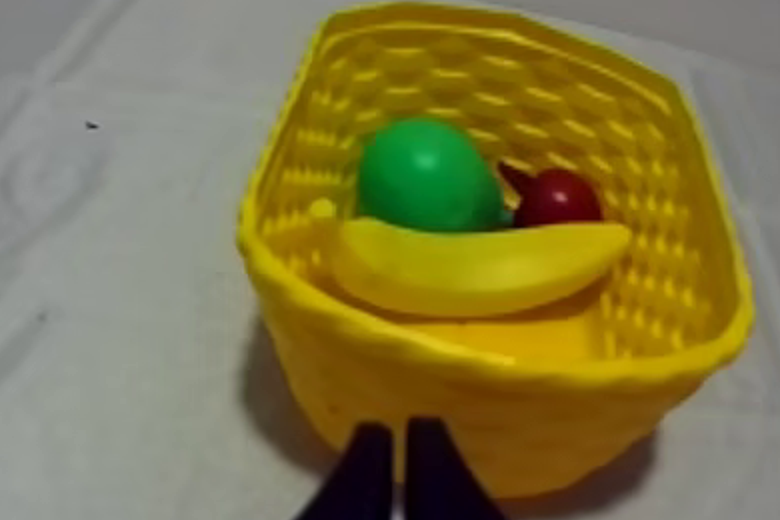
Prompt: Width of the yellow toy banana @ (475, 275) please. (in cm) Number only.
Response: 4

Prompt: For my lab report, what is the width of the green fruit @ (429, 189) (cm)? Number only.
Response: 6

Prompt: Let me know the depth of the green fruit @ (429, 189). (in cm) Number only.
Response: 35

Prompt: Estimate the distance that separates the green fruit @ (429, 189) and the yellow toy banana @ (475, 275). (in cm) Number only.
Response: 4

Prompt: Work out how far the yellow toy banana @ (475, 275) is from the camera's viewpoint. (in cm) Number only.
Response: 35

